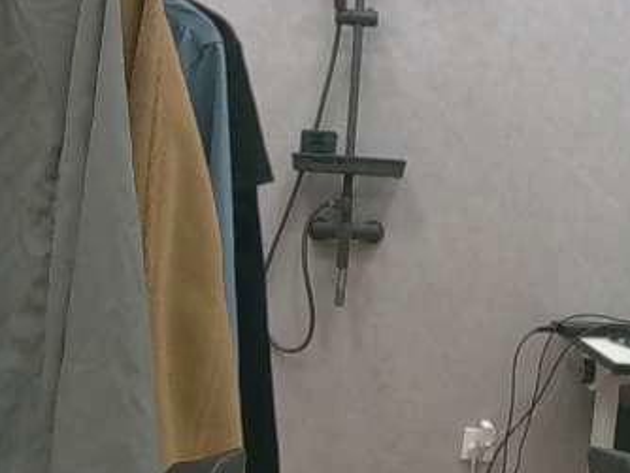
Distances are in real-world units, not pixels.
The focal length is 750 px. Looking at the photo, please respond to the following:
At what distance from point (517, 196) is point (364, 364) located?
0.590 meters

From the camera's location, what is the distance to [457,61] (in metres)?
1.891

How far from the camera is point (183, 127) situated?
23.64 inches

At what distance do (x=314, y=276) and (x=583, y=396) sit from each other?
767 millimetres

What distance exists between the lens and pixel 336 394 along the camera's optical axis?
6.399ft

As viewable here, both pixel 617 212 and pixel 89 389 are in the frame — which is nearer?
pixel 89 389

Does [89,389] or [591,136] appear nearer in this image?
[89,389]

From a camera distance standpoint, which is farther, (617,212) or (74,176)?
(617,212)

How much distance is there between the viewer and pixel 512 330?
190.4cm

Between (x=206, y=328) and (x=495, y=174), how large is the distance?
4.666 feet

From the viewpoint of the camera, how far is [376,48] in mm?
1907

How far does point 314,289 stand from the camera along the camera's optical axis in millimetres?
1941

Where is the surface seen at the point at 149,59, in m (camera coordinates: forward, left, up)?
(0.576, 0.121, 0.131)

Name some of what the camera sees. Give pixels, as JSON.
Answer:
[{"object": "garment", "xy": [255, 285]}]

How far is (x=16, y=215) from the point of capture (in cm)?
52.1

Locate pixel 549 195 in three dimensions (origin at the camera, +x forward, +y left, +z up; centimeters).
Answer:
(188.3, -60.6, 10.6)

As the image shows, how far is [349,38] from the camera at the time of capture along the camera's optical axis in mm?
1898

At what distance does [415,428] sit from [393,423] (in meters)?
0.062
